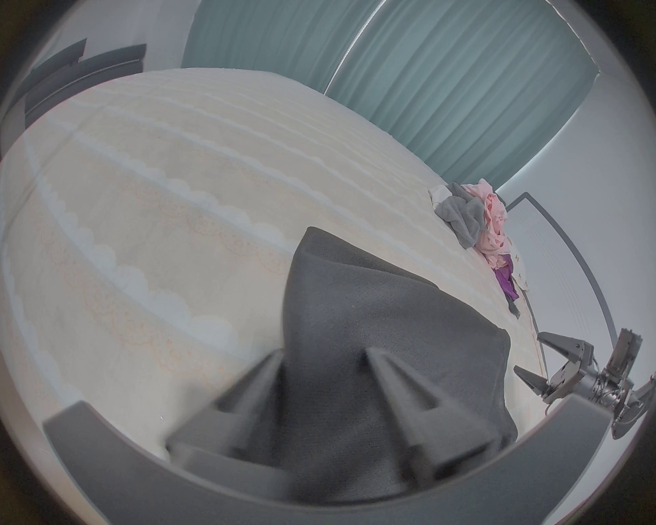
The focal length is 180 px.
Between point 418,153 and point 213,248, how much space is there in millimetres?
1674

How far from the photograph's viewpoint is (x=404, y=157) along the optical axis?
2.135ft

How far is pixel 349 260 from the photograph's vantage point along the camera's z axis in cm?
15.4

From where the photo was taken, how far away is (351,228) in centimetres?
17.9

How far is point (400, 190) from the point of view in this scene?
0.326 metres

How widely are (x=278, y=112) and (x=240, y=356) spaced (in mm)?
406

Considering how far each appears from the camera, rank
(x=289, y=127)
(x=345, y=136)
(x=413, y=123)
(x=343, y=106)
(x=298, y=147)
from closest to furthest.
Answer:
(x=298, y=147) < (x=289, y=127) < (x=345, y=136) < (x=343, y=106) < (x=413, y=123)

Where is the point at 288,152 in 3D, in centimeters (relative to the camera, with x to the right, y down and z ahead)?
(-5.0, -14.3, 20.6)

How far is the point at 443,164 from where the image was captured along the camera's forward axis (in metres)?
1.242

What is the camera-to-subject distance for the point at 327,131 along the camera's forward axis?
33.1cm

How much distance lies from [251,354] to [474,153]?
1.875 m

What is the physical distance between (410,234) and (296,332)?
212mm

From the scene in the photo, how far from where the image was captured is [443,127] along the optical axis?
1011mm

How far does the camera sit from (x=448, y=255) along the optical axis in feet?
0.928

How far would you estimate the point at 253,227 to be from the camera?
0.408 feet

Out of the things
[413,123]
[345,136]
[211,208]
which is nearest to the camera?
[211,208]

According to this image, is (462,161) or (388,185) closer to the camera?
(388,185)

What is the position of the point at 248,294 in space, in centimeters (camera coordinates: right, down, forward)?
(-4.6, 1.9, 9.9)

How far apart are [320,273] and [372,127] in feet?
3.193

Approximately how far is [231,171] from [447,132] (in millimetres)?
1659

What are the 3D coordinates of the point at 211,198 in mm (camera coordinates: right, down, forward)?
(-90, -50, 119)

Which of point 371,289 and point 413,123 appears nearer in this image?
point 371,289

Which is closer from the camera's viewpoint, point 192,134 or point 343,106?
point 192,134
